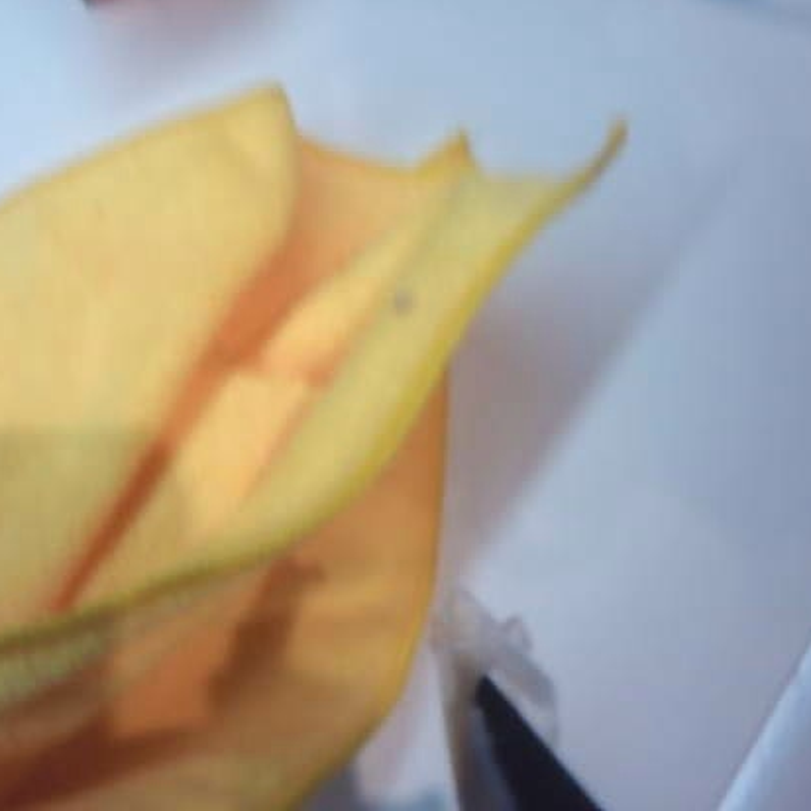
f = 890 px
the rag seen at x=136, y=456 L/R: left
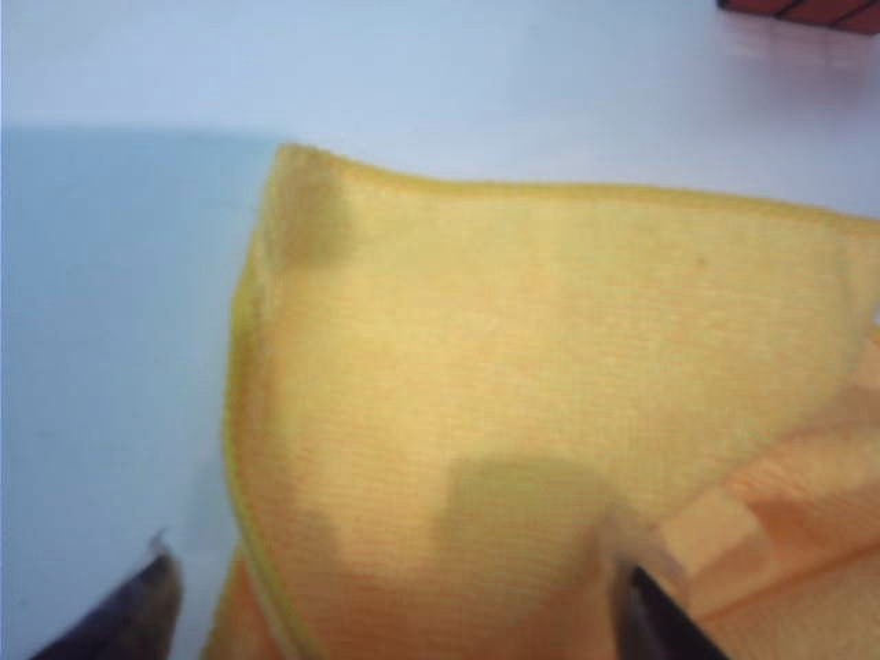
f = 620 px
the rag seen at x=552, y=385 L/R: right
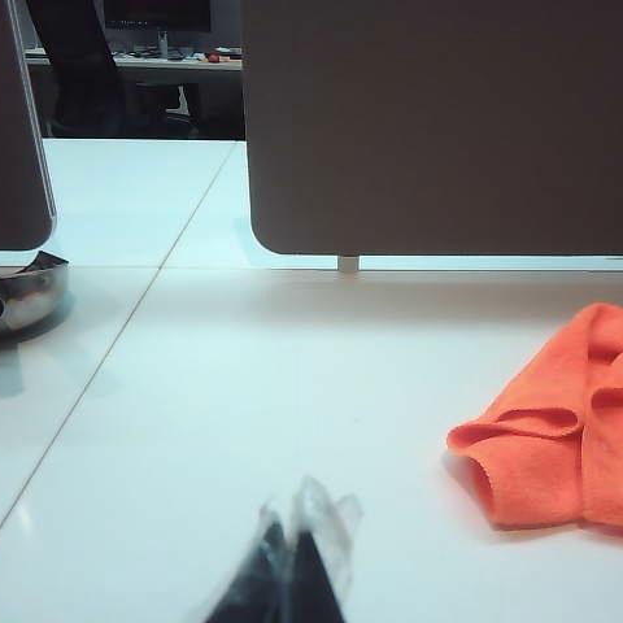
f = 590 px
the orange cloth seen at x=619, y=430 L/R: right
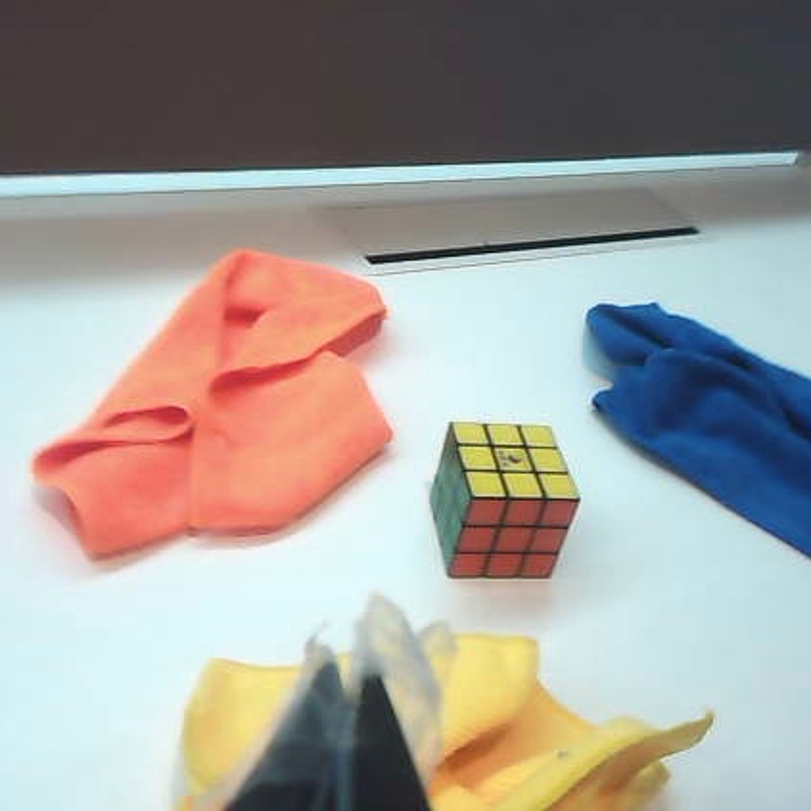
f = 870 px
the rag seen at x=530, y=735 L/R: right
